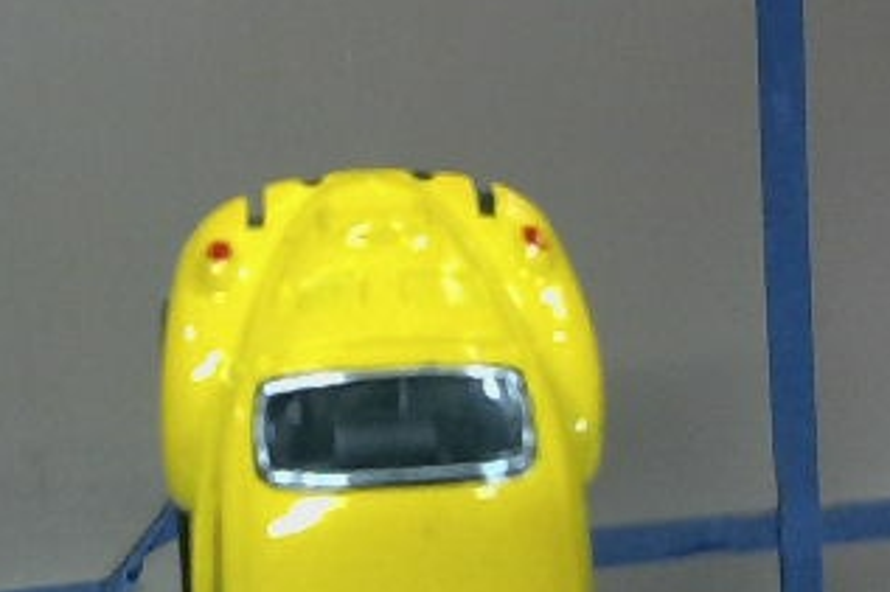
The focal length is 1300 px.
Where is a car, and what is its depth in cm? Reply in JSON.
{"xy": [380, 394], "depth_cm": 13.2}
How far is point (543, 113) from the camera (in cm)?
27.8
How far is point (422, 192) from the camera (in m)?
0.151
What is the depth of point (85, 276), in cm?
28.3
